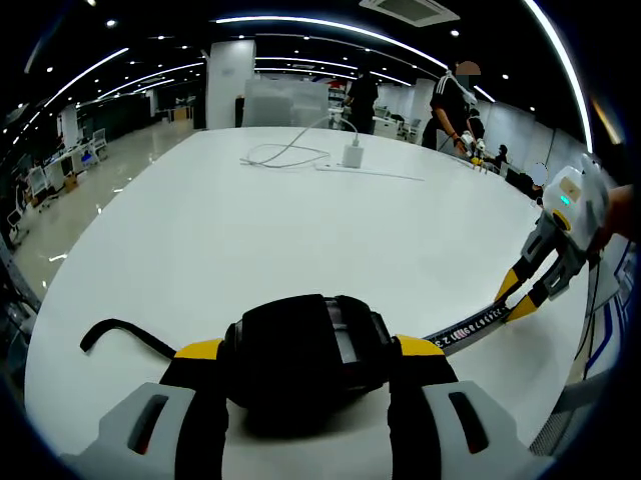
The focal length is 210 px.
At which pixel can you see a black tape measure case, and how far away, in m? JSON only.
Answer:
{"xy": [305, 350], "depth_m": 0.067}

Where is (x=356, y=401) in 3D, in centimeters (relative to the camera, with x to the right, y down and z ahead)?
(2.8, 11.0, 11.6)

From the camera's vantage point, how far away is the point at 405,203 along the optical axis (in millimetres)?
371

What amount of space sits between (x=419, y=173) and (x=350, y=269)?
1.617 feet

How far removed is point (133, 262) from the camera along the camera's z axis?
180mm

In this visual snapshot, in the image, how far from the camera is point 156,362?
10.9 cm

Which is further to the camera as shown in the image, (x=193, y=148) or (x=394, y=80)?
(x=394, y=80)

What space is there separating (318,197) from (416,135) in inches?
238.47

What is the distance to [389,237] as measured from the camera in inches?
10.87

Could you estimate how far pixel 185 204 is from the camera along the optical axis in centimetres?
28.5

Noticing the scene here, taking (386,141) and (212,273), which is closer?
(212,273)

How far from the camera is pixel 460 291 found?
0.686ft

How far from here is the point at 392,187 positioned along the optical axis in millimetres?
425

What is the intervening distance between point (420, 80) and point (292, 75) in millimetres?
3892

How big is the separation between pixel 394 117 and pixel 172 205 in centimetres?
632.5

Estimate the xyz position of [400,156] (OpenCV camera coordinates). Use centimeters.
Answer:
(31.1, -32.4, 69.6)

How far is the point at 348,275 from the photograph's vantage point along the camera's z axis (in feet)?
0.702

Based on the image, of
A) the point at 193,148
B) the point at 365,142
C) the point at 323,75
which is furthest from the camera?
the point at 323,75
